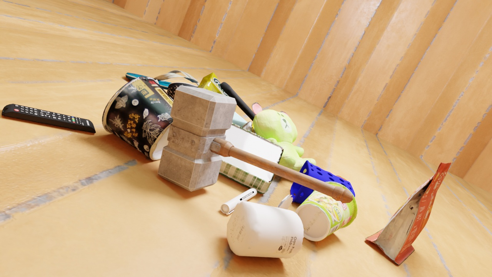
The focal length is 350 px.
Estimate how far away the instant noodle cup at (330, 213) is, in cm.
67.3
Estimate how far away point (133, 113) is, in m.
0.611
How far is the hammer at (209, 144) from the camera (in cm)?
56.1
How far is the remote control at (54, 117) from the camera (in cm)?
61.7
